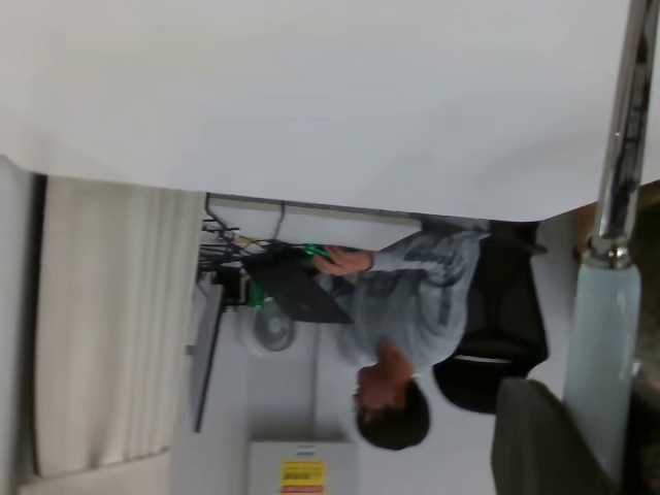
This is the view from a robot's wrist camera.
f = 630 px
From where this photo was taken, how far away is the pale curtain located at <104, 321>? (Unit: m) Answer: It's 0.74 m away.
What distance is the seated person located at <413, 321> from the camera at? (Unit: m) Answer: About 1.86 m from the camera.
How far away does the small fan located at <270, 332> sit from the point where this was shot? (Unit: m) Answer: It's 2.92 m away.
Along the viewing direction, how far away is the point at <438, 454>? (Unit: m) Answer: It's about 2.98 m away.
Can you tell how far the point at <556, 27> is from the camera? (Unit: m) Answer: The point at <556, 27> sits about 0.32 m away.
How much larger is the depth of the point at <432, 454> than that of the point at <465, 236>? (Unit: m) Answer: About 1.22 m further away.
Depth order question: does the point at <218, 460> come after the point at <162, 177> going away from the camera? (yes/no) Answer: Yes
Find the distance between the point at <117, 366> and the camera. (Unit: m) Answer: The depth is 0.74 m.
